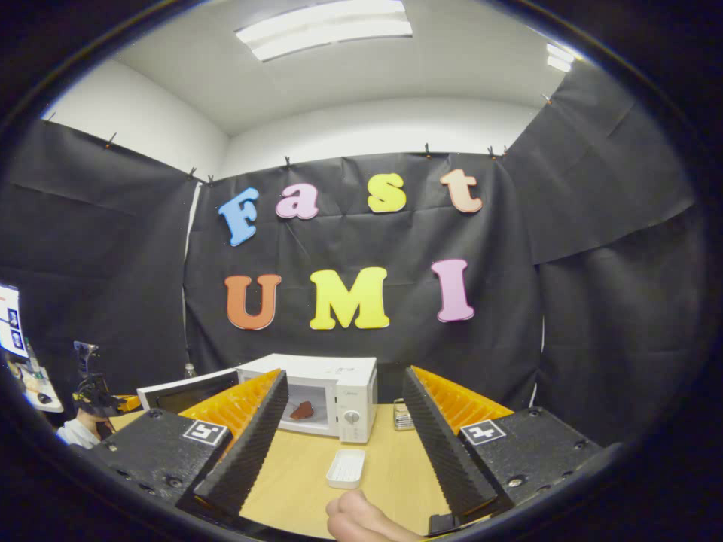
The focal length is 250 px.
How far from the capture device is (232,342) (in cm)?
97.1

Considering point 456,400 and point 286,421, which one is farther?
point 286,421

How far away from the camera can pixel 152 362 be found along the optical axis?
773 millimetres

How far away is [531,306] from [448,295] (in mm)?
417

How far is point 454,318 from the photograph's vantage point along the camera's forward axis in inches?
37.71

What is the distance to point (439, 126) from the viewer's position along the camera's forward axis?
4.778 ft

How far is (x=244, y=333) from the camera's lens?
1001mm

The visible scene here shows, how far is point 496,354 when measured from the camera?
34.66 inches

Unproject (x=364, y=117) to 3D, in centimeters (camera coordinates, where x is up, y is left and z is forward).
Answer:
(143.8, -6.2, 160.9)

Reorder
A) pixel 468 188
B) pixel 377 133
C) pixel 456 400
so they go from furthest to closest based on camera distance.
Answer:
pixel 377 133 > pixel 468 188 > pixel 456 400

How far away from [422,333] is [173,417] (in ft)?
3.276

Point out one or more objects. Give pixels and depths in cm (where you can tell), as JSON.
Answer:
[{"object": "white microwave", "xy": [343, 392], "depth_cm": 54.9}, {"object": "table", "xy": [304, 482]}, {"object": "small white tray", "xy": [346, 467]}]

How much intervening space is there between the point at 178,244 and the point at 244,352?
0.750m

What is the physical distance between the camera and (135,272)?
846 millimetres

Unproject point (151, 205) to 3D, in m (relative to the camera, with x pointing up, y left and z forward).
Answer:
(0.448, 1.189, 0.926)

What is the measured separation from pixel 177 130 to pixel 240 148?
0.726m

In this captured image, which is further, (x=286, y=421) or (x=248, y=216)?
(x=248, y=216)

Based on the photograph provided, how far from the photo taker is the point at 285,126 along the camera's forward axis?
175.4 centimetres
